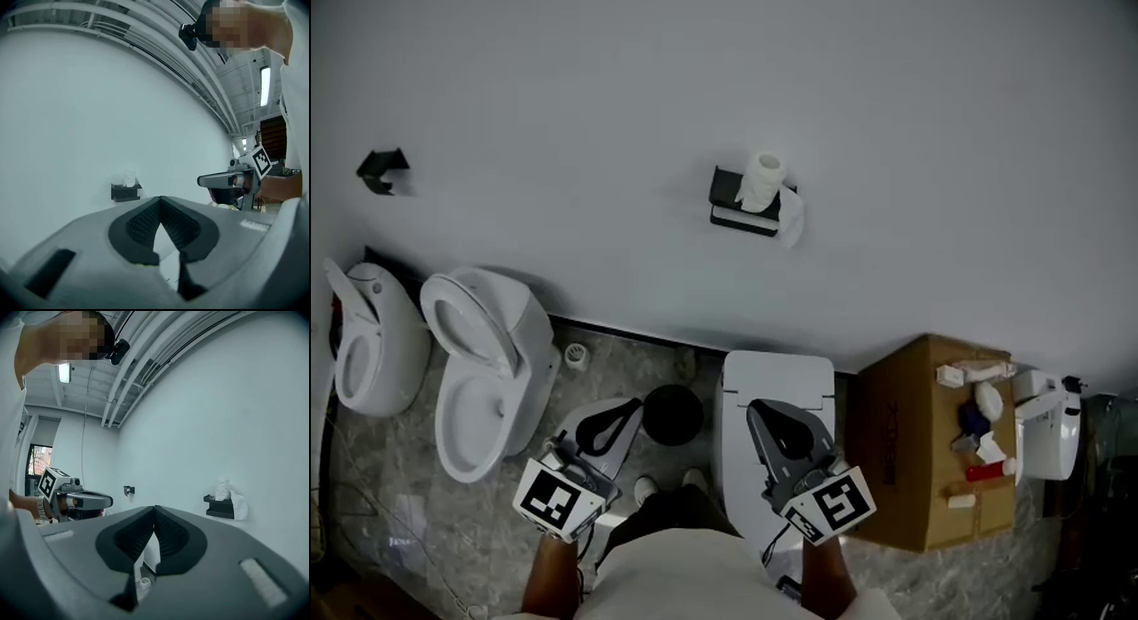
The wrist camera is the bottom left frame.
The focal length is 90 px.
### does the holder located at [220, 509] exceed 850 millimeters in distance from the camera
No.

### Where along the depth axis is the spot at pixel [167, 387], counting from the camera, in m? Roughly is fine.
Approx. 0.85 meters.

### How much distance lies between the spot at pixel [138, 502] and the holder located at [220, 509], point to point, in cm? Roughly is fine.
Approx. 97 centimeters.

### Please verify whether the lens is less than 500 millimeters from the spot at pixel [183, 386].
No.

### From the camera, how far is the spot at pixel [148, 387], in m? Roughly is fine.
Approx. 1.11 meters.

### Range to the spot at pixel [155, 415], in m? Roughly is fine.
Approx. 0.99 meters.

